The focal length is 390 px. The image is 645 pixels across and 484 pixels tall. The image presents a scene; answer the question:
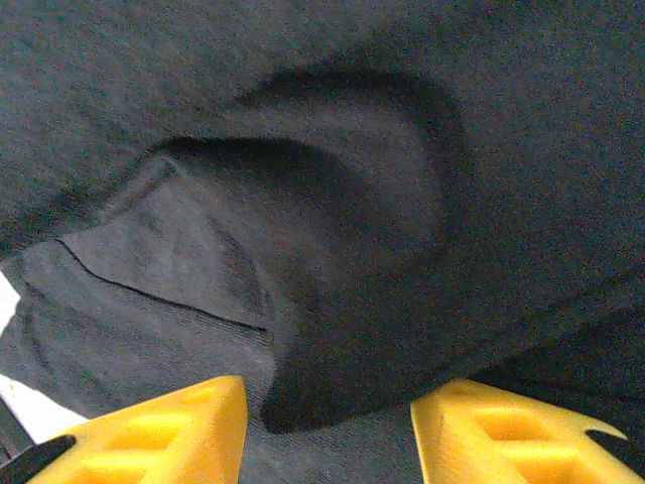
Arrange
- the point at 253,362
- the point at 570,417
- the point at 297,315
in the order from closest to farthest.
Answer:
1. the point at 570,417
2. the point at 297,315
3. the point at 253,362

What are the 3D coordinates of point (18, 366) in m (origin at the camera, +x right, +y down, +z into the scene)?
(-0.135, 0.055, 0.173)

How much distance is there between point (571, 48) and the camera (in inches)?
2.59

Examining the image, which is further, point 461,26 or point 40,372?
point 40,372

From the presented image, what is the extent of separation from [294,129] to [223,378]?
2.21 inches

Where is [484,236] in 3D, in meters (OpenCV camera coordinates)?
(0.032, -0.001, 0.077)

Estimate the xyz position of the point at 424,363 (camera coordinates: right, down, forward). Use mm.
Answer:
(21, 25, 82)

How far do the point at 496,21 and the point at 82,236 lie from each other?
148 millimetres

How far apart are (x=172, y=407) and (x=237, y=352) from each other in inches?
1.68

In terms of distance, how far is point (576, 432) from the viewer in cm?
6.2

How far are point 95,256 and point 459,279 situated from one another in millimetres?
129

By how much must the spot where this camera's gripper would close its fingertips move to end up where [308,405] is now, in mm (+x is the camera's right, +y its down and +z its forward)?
(-5, 5, 3)

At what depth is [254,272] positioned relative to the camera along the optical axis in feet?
0.337

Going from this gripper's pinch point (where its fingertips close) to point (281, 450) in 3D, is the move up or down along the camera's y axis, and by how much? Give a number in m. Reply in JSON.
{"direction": "down", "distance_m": 0.025}

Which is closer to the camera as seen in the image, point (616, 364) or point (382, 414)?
point (616, 364)

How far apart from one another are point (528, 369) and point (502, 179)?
1.58 inches

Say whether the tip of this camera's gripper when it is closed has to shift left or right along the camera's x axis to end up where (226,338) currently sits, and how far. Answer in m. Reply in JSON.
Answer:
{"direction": "left", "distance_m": 0.030}

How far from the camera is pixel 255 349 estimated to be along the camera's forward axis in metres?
0.111

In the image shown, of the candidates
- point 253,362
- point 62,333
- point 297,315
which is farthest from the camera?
point 62,333

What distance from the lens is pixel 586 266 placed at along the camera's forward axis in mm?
72

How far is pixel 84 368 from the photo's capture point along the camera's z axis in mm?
159

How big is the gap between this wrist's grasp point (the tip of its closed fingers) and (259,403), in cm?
3.1

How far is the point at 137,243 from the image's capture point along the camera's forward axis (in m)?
0.130

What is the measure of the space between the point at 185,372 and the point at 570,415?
112 mm

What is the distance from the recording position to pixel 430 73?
7.5cm

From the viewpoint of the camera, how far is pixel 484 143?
74 mm

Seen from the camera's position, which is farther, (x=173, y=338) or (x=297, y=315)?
(x=173, y=338)
